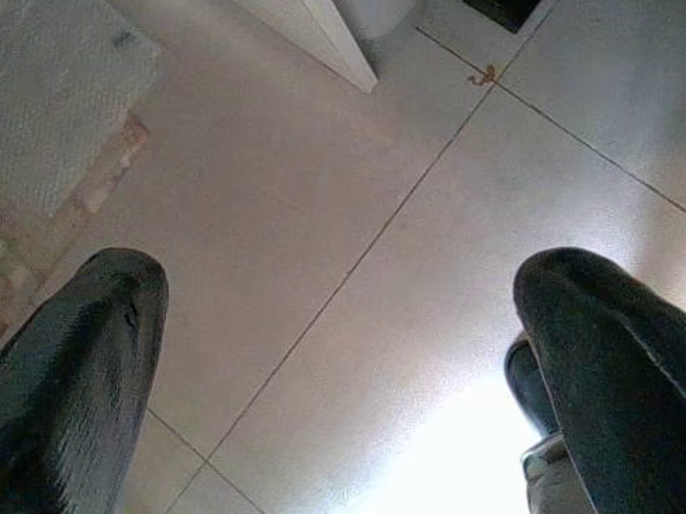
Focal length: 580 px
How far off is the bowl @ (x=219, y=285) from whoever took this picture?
Not in this picture
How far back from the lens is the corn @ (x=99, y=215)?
Not in frame
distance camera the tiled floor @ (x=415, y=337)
Approximately 64.3 cm
